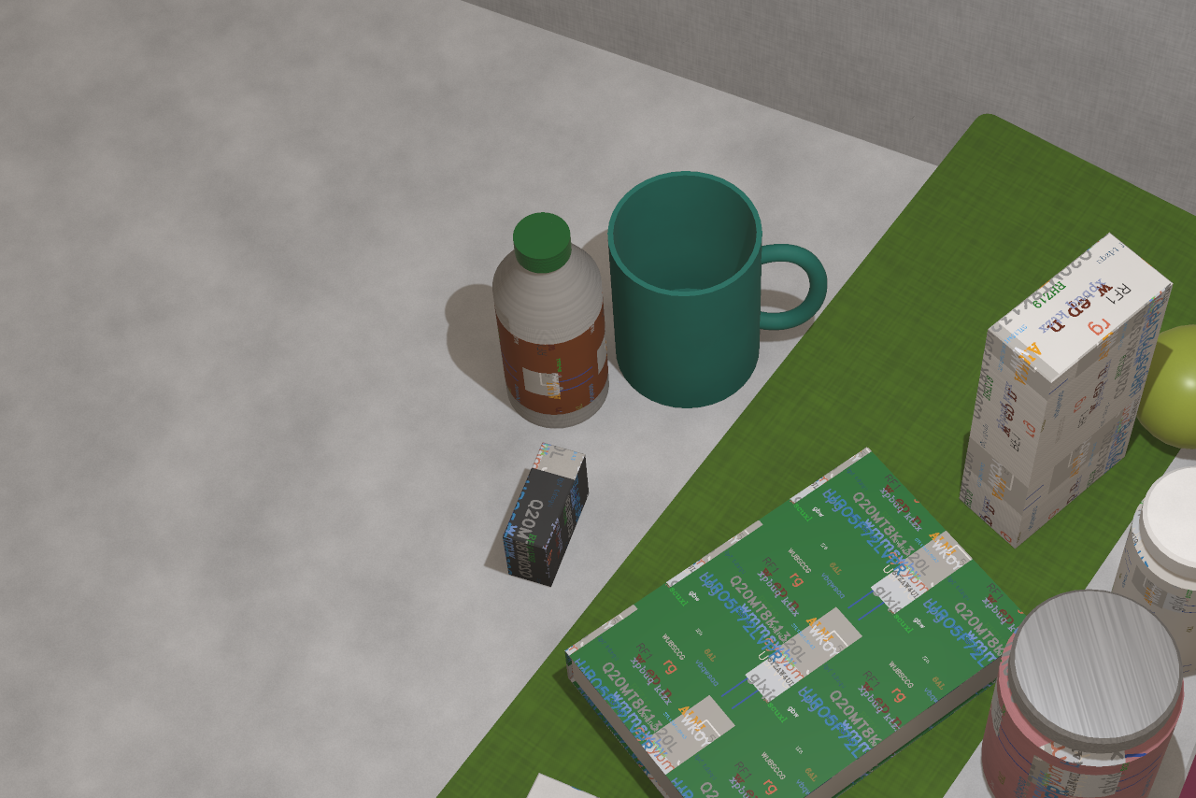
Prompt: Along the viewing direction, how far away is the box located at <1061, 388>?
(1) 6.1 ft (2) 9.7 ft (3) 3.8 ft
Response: (3)

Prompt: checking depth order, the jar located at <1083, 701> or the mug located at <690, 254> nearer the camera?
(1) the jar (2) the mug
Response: (1)

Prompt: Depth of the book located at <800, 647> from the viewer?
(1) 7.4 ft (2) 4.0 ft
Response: (2)

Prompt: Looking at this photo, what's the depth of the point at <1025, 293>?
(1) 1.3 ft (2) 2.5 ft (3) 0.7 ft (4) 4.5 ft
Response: (4)

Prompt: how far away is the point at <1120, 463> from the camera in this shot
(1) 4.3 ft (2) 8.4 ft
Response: (1)

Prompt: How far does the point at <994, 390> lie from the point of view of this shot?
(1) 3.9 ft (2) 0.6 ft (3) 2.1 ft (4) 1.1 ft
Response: (1)

